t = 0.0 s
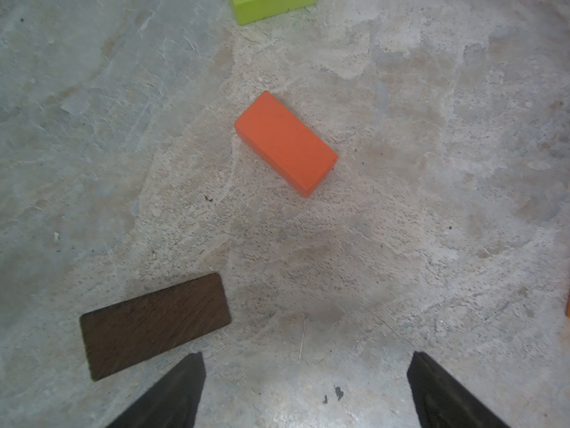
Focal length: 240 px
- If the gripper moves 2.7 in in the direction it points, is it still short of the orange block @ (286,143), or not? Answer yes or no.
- yes
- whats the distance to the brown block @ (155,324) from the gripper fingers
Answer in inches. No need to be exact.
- around 3 in
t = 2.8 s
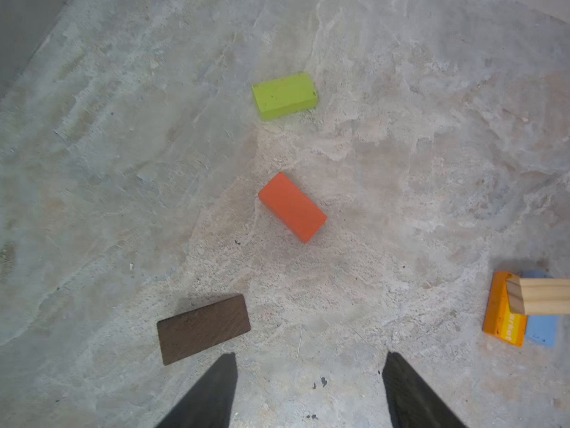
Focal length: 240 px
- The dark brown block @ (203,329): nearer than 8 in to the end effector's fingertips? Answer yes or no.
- yes
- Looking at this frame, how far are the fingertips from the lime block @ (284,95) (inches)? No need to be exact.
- around 9 in
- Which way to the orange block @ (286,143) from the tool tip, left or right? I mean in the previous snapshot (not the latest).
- left
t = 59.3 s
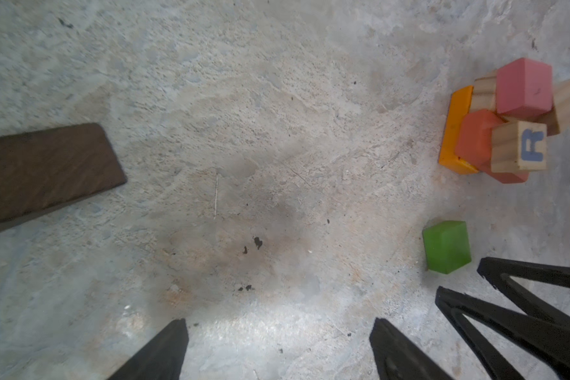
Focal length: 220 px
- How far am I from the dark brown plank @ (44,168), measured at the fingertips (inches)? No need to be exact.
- around 5 in
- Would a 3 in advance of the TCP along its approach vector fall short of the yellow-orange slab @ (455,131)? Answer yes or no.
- yes
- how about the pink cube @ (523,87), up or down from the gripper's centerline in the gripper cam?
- up
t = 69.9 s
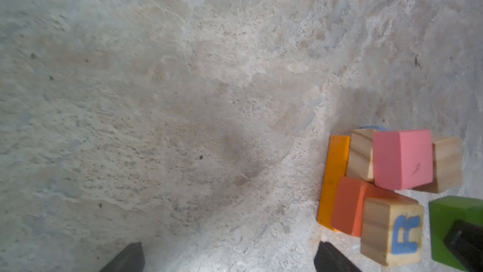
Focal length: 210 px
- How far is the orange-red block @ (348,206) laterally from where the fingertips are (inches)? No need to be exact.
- 3 in to the right
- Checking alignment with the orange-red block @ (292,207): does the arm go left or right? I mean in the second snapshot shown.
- left
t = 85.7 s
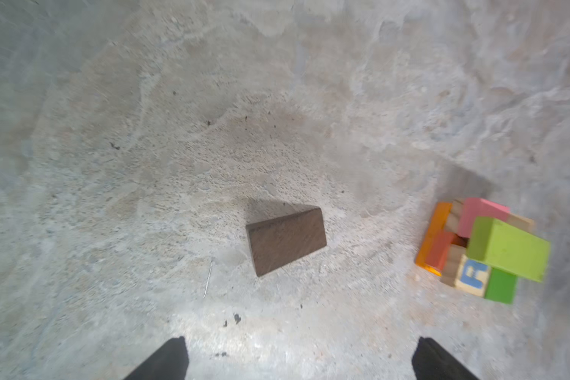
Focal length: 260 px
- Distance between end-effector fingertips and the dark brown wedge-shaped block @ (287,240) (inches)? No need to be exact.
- around 4 in
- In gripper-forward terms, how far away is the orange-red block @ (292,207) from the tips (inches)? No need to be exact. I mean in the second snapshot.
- around 6 in
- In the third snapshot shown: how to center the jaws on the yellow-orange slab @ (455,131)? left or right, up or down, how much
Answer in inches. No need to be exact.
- 5 in to the right, 2 in up
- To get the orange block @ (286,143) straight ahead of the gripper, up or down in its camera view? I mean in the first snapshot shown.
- up
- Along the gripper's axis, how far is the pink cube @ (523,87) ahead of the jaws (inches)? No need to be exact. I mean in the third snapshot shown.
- around 4 in
